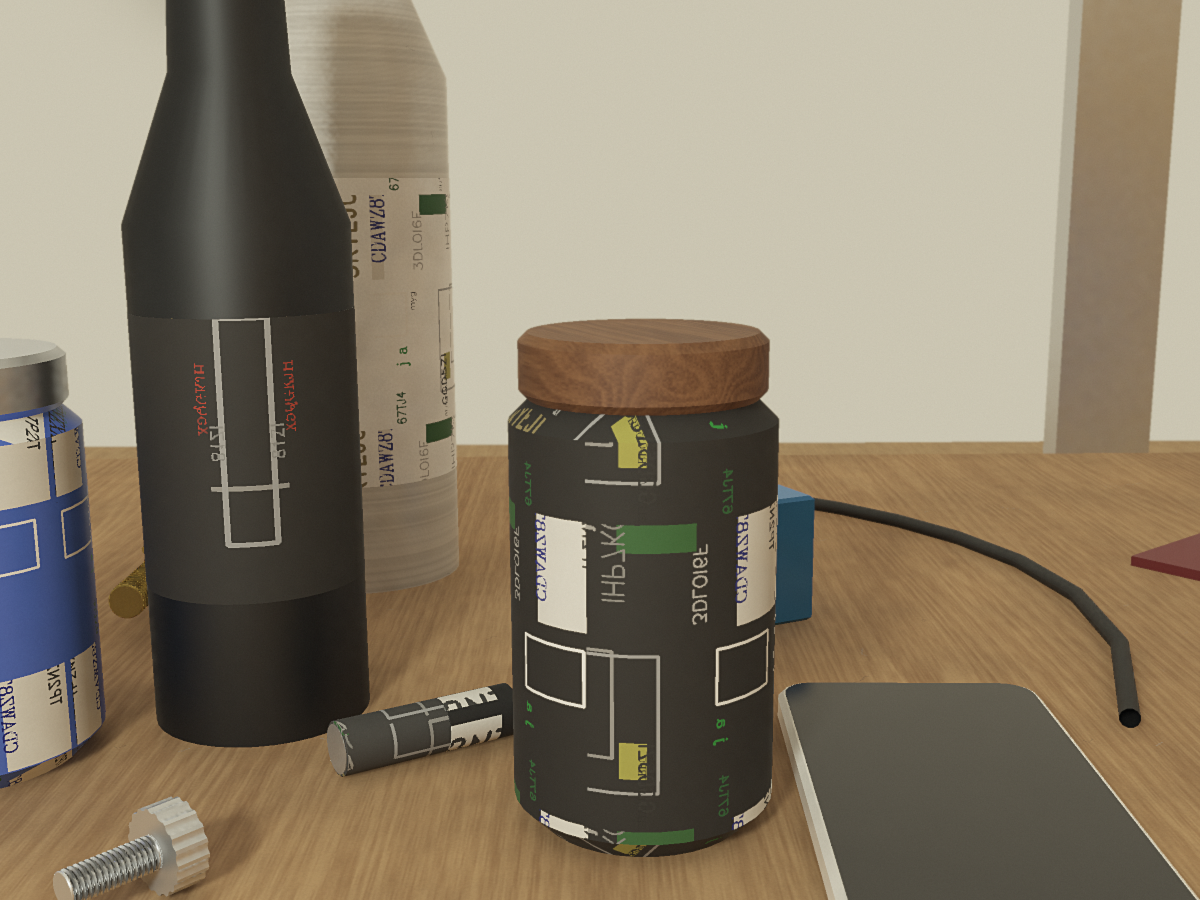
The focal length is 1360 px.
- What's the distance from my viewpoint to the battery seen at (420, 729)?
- ~35.2 cm.
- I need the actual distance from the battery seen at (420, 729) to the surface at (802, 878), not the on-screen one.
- ~10.8 cm.
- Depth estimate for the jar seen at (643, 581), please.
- ~28.7 cm.
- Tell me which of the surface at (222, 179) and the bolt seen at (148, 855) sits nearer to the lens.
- The bolt seen at (148, 855).
